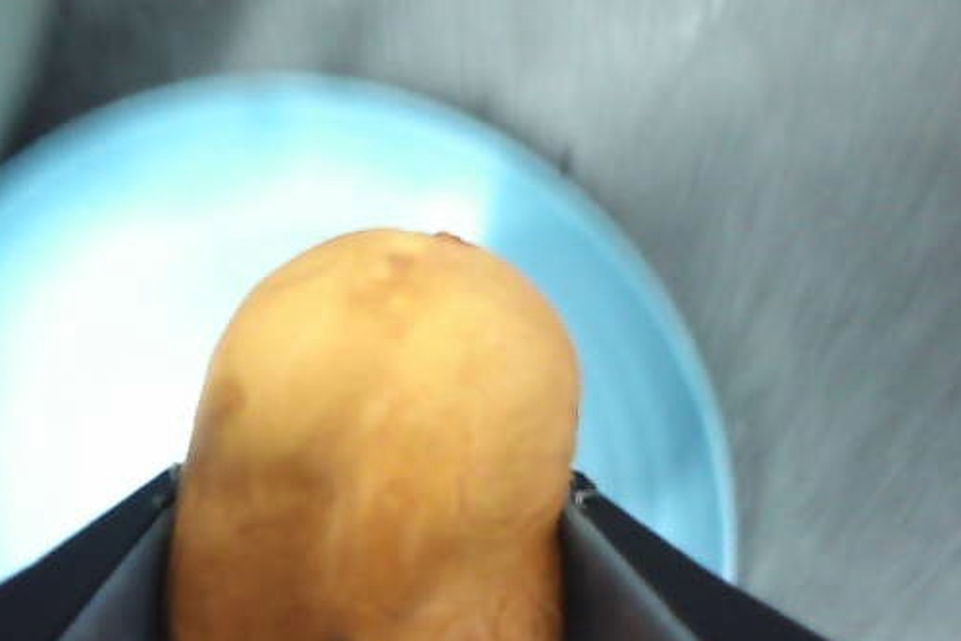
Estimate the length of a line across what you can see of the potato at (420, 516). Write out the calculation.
Actual span ≈ 4.8 cm
Opposite edges: (177, 498), (558, 527)
Span in the image = √((558 − 177)² + (527 − 498)²) = 382 px
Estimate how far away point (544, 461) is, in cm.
10.5
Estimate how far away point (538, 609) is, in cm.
10.6
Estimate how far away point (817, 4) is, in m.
0.22
